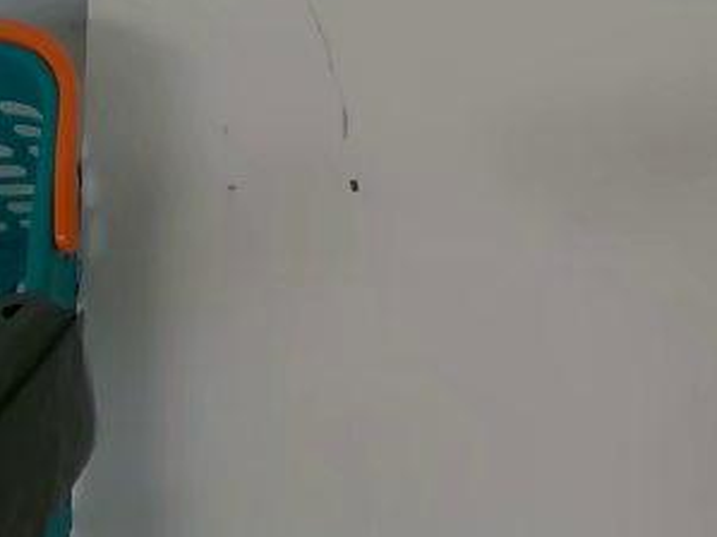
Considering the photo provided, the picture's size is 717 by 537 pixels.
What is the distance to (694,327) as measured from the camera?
1.344ft

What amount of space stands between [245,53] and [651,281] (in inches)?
9.11

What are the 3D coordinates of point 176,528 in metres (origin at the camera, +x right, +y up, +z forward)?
(-0.072, -0.105, 0.398)

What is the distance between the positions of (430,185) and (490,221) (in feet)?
0.111

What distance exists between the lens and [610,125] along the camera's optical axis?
45.1cm

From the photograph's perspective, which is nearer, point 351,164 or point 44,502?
point 44,502

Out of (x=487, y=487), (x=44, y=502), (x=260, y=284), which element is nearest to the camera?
(x=44, y=502)

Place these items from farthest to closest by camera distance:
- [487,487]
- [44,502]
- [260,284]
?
[260,284]
[487,487]
[44,502]

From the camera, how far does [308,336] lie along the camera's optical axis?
0.424 m

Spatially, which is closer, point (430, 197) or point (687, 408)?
point (687, 408)

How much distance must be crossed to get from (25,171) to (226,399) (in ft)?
0.669

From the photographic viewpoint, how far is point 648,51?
1.528 ft

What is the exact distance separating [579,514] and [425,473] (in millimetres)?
66

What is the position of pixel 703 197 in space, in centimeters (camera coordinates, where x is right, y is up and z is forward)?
(16.6, 3.4, 43.3)

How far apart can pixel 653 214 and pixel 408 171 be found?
119mm

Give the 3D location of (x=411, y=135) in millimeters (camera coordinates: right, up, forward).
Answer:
(26, 65, 457)

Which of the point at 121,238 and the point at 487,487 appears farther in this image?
the point at 121,238

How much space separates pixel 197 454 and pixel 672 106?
0.912ft

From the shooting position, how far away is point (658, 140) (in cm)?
44.6

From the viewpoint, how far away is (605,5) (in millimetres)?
478

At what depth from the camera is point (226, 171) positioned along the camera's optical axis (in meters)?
0.458

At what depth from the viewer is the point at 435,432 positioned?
0.403 m

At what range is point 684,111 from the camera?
1.480 feet
